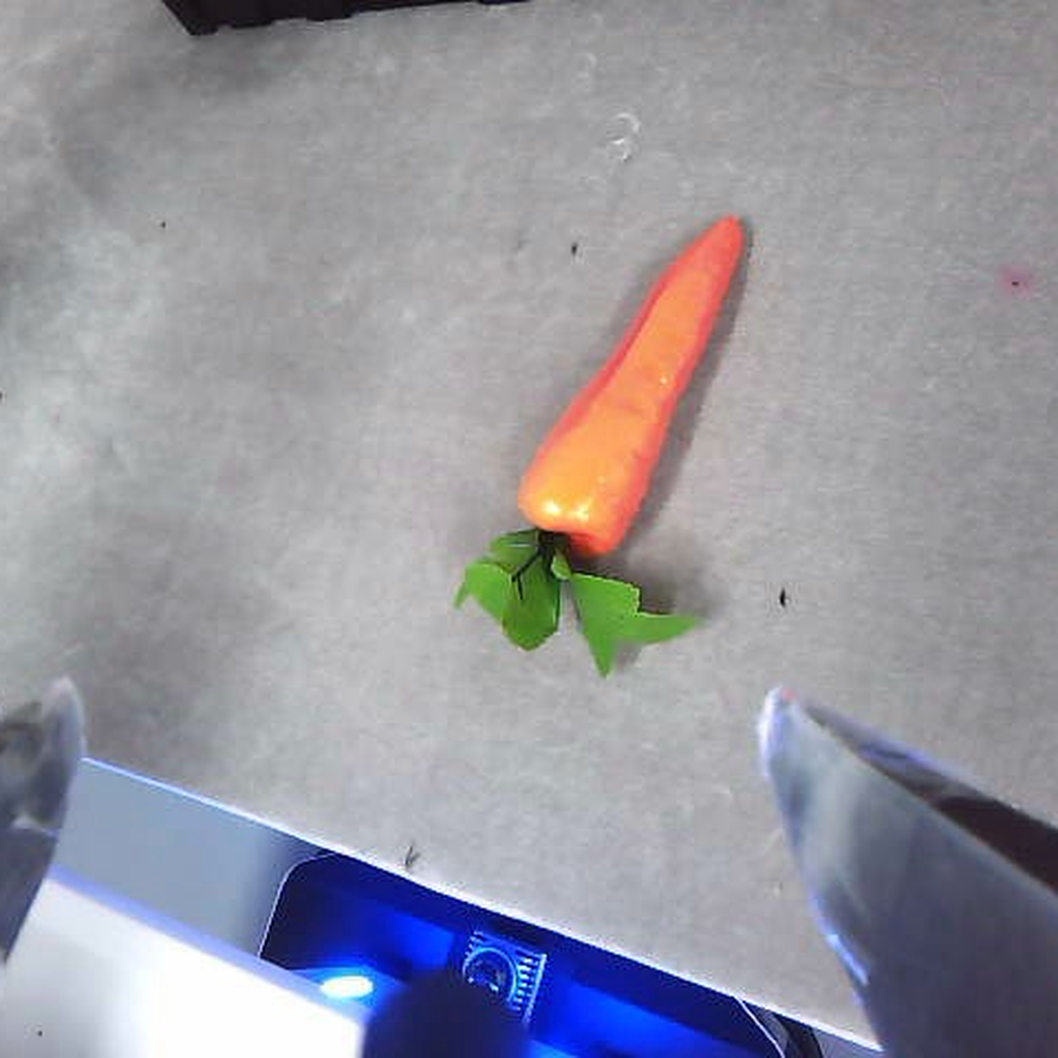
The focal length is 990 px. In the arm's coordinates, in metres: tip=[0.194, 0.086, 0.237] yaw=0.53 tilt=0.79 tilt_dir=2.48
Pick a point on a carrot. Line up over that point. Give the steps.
Carrot: pixel (633, 397)
Spot straight below the gripper: (662, 827)
Offset right in the picture ≈ 0.005 m (measured parallel to the ground, though from here the point appears left of the landing spot)
Offset up in the picture ≈ 0.144 m
Picture right, in the arm's axes = (cos(yaw), sin(yaw)) = (cos(0.53), sin(0.53)) = (0.863, 0.506)
Picture up, in the arm's axes = (-sin(yaw), cos(yaw)) = (-0.506, 0.863)
Move = offset right · picture right + offset up · picture up = 0.005 · (0.863, 0.506) + 0.144 · (-0.506, 0.863) = (-0.069, 0.127) m
New position = tip + move = (0.194, 0.086) + (-0.069, 0.127) = (0.125, 0.213) m
Length of the move = √((-0.069)² + 0.127²) = 0.145 m
Lined up before the move (within 0.02 m)? 0.145 ≥ 0.02, so no
